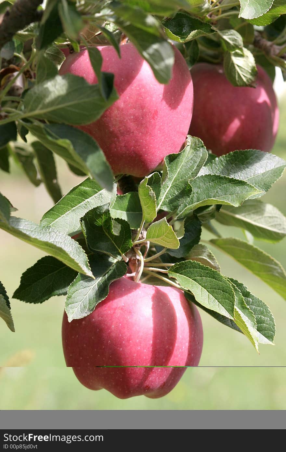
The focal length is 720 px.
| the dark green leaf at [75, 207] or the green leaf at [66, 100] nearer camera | the green leaf |
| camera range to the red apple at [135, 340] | 16.3 inches |
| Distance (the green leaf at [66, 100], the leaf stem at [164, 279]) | 6.0 inches |
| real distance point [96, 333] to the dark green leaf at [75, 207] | 2.9 inches |
